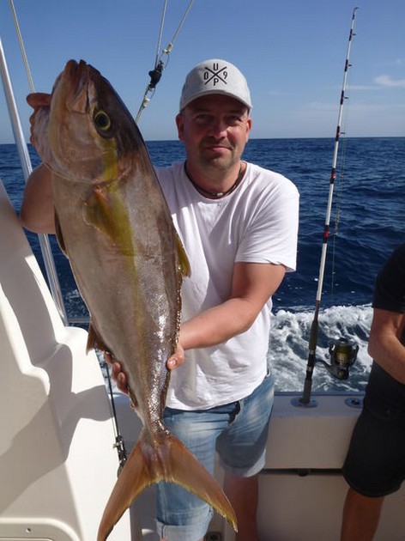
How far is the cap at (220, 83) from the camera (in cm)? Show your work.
Opposite edges: (181, 91), (250, 91)
Physical size ≈ 16.4 cm
Size in the image = 250 − 181 = 69 px
Focal length ≈ 440 px
Depth = focal length × physical size / size in the image = 440 × 16.4 / 69 = 104.6 cm
